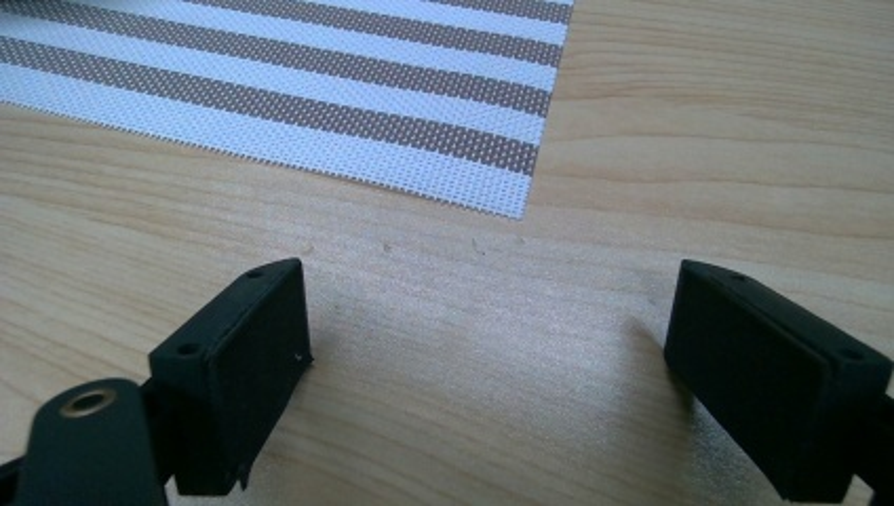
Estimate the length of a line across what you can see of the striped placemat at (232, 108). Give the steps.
True size ≈ 15.6 cm
Edges: (36, 108), (547, 108)
Size in the image = 547 - 36 = 511 px
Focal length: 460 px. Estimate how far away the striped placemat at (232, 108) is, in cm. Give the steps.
Distance = focal length * true size / size in the image = 460 * 15.6 / 511 = 14.0 cm
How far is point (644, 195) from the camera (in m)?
0.123
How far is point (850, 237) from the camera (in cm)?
11.7
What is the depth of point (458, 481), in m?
0.090
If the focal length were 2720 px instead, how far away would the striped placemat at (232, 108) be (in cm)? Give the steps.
Distance = focal length * true size / size in the image = 2720 * 15.6 / 511 = 83.0 cm
